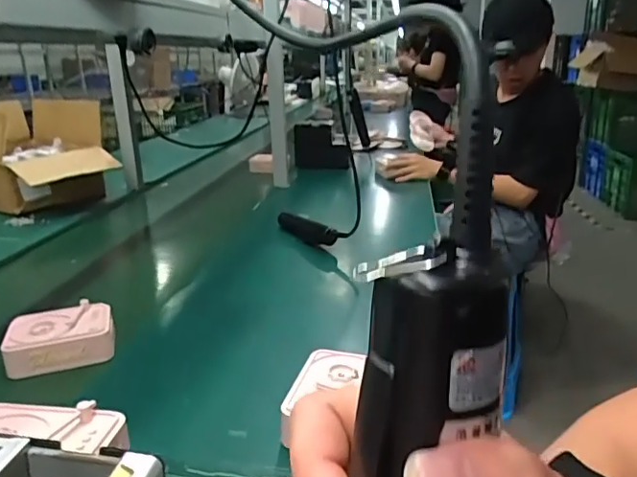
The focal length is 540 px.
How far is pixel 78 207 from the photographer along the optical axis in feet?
4.71

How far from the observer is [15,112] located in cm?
157.2

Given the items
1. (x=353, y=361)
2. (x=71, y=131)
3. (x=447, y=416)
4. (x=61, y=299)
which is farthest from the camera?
(x=71, y=131)

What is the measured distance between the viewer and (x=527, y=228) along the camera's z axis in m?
1.54

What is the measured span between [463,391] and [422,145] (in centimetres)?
195.8

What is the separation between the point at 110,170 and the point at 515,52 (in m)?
1.09

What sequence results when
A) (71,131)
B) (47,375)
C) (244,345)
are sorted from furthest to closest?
(71,131)
(244,345)
(47,375)

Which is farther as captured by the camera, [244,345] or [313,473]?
[244,345]

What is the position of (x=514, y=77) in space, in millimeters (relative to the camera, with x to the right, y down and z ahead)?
(520, -428, 1430)

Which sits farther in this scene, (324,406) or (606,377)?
(606,377)

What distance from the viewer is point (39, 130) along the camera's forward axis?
157.8cm

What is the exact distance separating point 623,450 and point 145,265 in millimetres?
1121

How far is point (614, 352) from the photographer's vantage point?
69.42 inches

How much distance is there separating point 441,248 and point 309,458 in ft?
0.24

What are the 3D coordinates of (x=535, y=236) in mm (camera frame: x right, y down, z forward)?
(635, -7, 1568)

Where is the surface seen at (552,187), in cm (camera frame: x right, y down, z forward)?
(65.6, -14.4, 150.7)

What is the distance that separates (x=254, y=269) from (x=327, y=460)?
881 millimetres

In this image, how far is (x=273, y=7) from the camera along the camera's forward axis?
1572mm

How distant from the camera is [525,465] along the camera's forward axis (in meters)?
0.14

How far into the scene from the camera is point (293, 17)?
1.75m

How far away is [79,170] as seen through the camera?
135.5cm

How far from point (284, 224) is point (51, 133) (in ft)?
2.78

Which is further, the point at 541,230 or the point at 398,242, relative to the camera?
the point at 398,242
